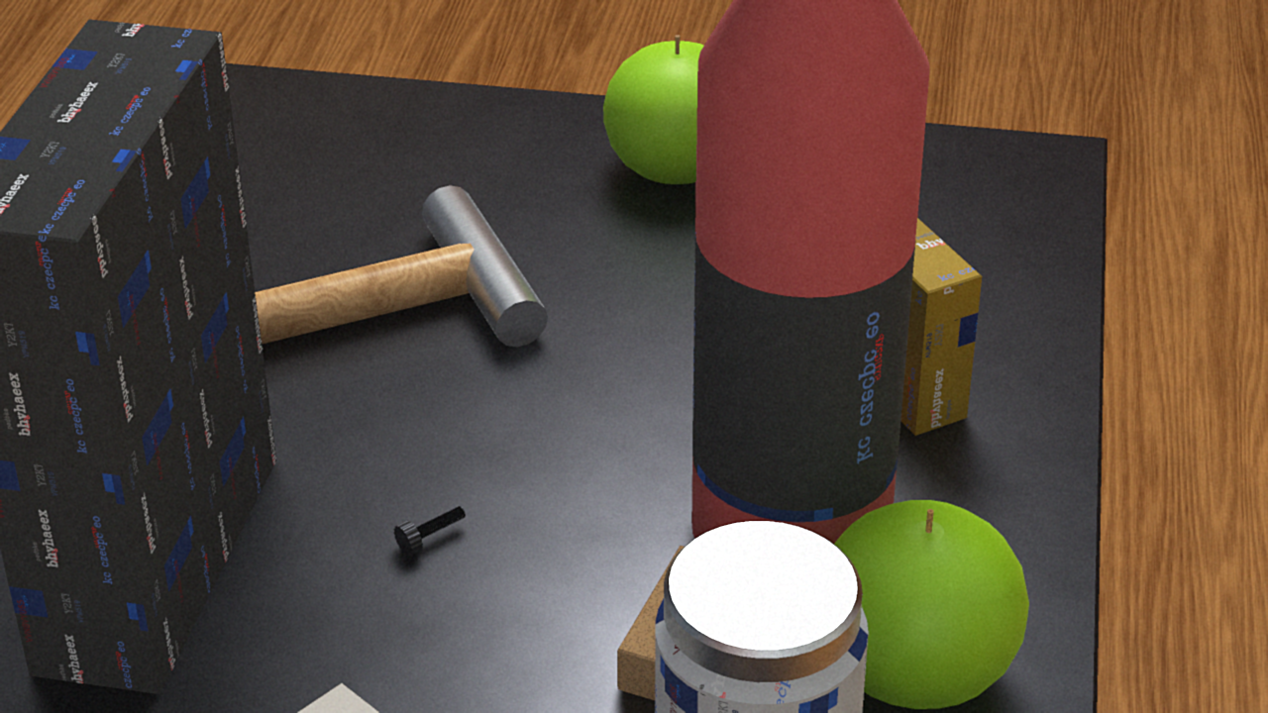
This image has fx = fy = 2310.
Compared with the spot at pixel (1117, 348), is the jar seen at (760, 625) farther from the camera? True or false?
False.
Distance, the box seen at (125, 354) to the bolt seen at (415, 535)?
Around 0.185 m.
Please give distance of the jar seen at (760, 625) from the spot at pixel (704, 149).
Around 0.213 m.
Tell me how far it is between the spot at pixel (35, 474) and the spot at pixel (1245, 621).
Around 1.218 m.
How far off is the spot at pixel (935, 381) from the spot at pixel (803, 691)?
Around 0.326 m.
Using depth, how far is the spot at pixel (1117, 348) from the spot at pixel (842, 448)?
Around 1.251 m.
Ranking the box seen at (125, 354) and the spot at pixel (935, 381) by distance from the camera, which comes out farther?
The spot at pixel (935, 381).
